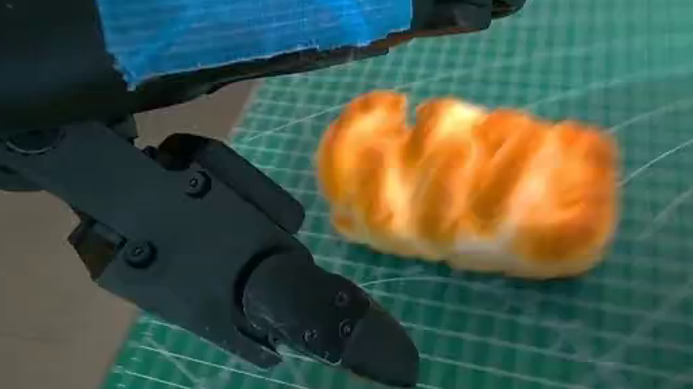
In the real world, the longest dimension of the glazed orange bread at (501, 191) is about 11.1 cm.
